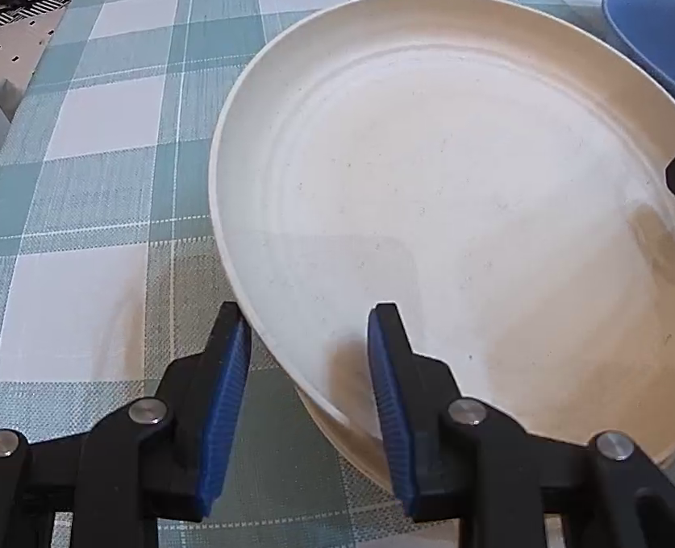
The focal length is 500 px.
[request] Which of point [656, 214] or the checked tablecloth at [131, 70] is the shorter distance from the camera?
[reply] point [656, 214]
[request] Which of point [535, 467] or the large cream plate at [478, 207] is the shorter distance from the camera?
[reply] point [535, 467]
[request] Which of point [159, 134] or point [48, 66] is the shorter distance from the camera?
[reply] point [159, 134]
[request] Which of point [621, 324] or point [653, 34] is the shorter distance from the camera?
[reply] point [621, 324]
[request] From the camera, how far is point [266, 450], in cm? No need to be exact. Digits only.
[reply] 22
[request] Now find how far point [535, 467] is from the checked tablecloth at [131, 70]. Measure in cm. No need to be exact. Digits only.
[reply] 43
